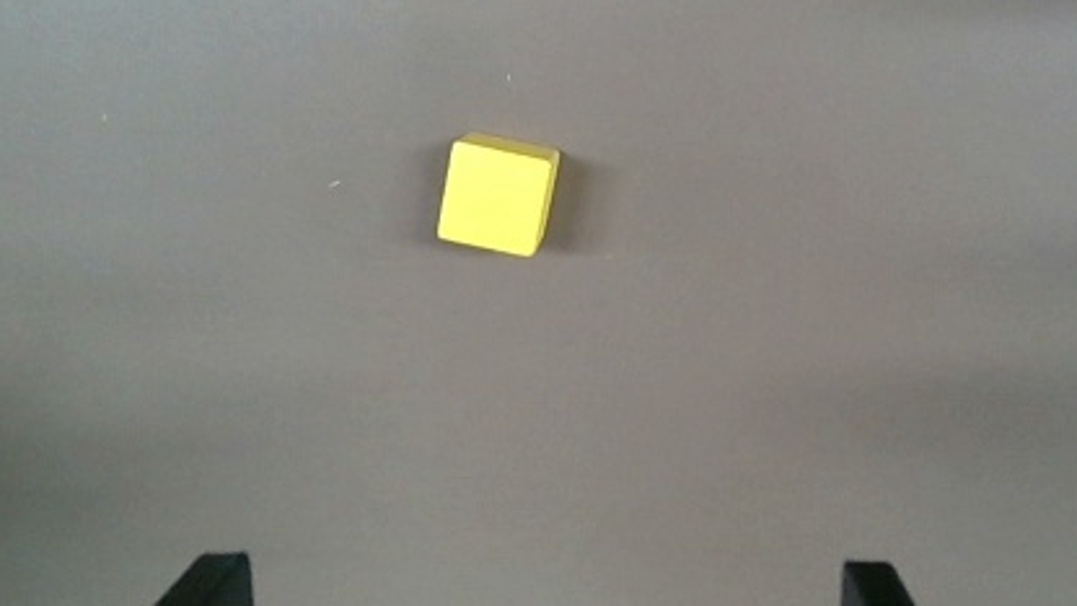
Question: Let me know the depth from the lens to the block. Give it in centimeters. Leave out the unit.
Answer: 49

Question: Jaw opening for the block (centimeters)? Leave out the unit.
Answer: 5

